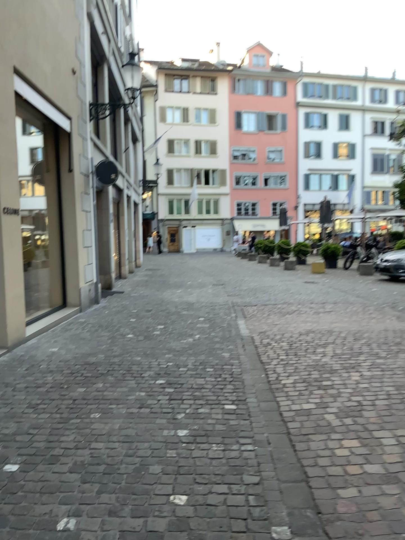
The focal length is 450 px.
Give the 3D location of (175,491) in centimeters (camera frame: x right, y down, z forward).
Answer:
(-14, 119, 234)

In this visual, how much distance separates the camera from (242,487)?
2.38m

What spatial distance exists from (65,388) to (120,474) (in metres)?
1.59

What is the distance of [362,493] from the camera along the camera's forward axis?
2.28 m

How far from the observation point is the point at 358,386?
3816mm

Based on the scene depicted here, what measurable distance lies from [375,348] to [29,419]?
348cm

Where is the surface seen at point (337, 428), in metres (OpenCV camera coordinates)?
(0.92, 1.11, 3.03)

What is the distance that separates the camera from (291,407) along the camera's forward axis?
11.4 ft

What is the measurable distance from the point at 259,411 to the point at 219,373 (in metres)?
1.01

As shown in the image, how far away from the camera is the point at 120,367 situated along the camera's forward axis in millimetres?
4512

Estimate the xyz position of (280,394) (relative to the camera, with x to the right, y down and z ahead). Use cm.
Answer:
(66, 109, 376)

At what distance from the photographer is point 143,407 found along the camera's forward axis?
138 inches

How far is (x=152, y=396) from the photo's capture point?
12.2ft

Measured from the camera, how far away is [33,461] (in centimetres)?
264

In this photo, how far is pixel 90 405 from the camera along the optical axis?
3.52m
